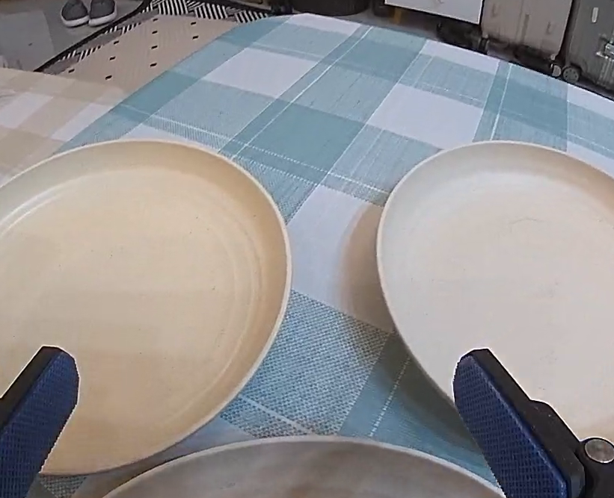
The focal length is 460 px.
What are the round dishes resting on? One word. Tablecloth
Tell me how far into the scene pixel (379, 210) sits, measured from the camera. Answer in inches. 12.0
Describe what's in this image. Three pale, shallow round dishes sit on a checked cloth between two gripper fingers, with shoes and some other items on the floor in the background.
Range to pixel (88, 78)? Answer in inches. 57.9
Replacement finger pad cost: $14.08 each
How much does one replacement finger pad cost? One replacement finger pad costs $14.08.
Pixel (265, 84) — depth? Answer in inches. 15.9
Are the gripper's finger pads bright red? No, they're dark blue.
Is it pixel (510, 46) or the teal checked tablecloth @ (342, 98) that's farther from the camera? pixel (510, 46)
